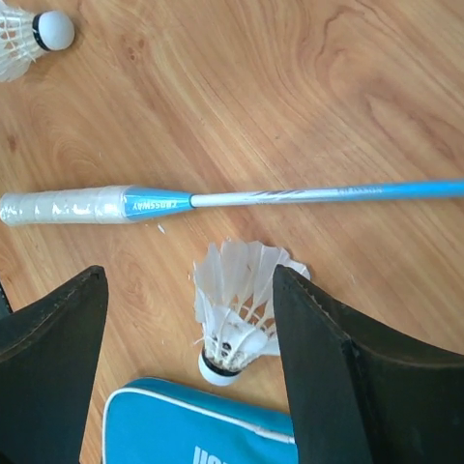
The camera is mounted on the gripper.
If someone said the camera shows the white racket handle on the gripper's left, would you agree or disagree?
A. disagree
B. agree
B
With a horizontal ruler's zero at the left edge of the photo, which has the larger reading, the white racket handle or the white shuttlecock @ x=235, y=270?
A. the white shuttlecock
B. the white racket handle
A
